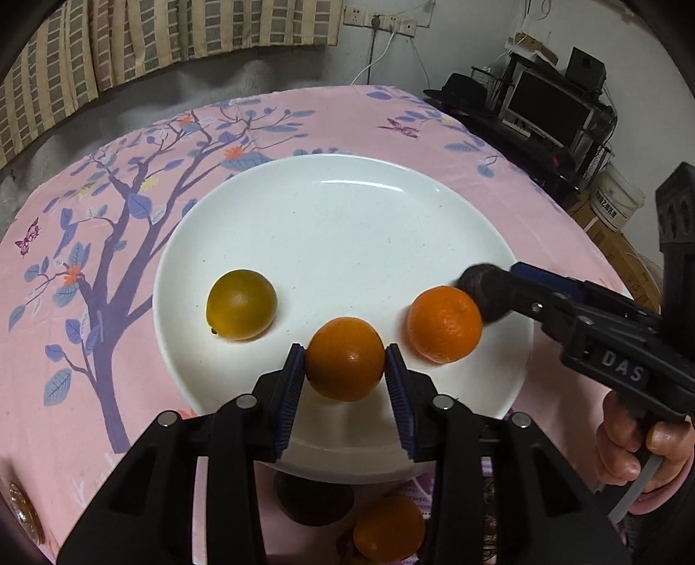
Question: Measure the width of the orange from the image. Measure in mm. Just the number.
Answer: 34

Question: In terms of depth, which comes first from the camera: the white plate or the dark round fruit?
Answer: dark round fruit

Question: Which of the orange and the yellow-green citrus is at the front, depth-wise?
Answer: orange

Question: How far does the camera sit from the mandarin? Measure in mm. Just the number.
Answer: 133

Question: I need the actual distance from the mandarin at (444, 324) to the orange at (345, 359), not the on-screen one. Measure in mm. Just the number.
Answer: 60

